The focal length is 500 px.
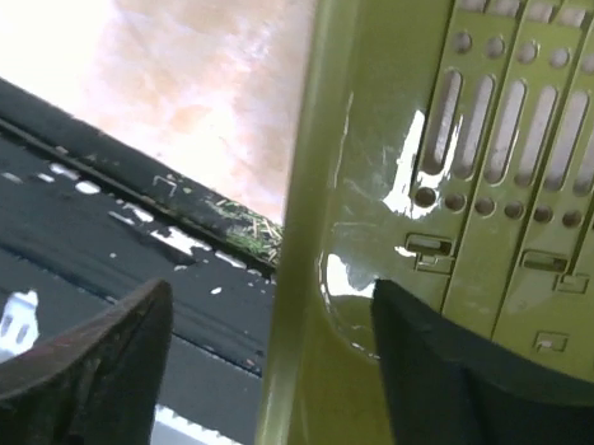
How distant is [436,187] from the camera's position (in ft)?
0.873

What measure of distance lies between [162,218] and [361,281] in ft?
0.392

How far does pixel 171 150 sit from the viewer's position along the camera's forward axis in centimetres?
27.4

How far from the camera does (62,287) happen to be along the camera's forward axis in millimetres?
295

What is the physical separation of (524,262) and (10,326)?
1.004 feet

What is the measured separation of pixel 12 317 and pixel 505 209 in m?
0.296

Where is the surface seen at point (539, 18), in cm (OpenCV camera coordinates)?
(11.9, -10.0, 24.4)

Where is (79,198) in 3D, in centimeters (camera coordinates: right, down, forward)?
(-12.5, -1.3, 28.2)

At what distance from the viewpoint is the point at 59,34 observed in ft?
0.834

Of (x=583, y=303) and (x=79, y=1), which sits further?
(x=583, y=303)

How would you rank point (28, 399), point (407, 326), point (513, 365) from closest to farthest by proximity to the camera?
1. point (28, 399)
2. point (513, 365)
3. point (407, 326)

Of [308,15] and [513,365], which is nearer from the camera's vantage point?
[513,365]

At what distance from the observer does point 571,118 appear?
256 mm

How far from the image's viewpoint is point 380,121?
0.258m

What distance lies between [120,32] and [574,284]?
0.912ft

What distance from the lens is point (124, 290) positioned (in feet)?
0.979

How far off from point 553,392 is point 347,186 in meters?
0.203

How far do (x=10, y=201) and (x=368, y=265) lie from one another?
0.678ft

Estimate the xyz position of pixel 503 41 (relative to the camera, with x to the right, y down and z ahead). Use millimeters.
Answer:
(102, -90, 246)

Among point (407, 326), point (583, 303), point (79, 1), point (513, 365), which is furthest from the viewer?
point (583, 303)

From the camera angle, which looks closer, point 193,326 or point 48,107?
point 48,107

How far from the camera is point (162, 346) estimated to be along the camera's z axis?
134 mm

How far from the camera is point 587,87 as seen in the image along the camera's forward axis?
252mm
